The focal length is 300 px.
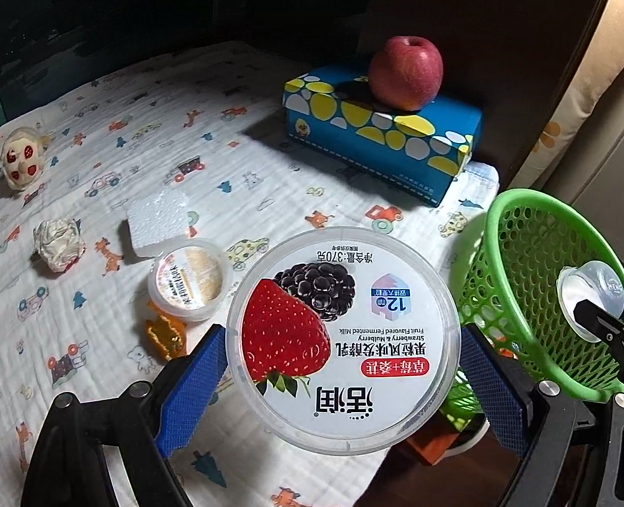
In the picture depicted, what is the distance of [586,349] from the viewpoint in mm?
272

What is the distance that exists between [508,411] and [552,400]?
14 millimetres

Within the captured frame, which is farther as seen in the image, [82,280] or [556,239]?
[556,239]

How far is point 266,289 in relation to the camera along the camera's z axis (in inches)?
4.49

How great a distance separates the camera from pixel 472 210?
320mm

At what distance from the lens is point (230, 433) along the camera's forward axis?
0.592ft

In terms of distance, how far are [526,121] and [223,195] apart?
1.325 ft

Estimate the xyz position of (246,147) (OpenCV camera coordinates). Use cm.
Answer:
(-8.7, -13.6, 37.0)

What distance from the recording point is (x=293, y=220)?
0.302 m

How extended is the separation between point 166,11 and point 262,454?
32.03 inches

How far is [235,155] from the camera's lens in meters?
0.358

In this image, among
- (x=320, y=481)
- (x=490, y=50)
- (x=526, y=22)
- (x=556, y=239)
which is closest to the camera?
(x=320, y=481)

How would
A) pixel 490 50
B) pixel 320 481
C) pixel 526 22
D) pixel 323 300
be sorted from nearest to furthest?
pixel 323 300 < pixel 320 481 < pixel 526 22 < pixel 490 50

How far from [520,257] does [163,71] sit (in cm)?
75.3

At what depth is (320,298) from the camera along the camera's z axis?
0.364 feet

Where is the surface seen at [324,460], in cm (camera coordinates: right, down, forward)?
(0.5, 14.2, 17.3)

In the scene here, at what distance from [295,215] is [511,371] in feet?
0.842

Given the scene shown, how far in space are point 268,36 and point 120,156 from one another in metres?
0.514

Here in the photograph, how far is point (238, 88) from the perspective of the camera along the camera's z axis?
47.6 cm

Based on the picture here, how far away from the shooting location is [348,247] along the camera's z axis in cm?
12.0

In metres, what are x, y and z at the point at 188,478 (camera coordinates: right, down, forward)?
(-0.091, 0.157, 0.156)

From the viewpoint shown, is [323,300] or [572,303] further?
[572,303]

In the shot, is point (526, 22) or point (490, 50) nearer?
point (526, 22)
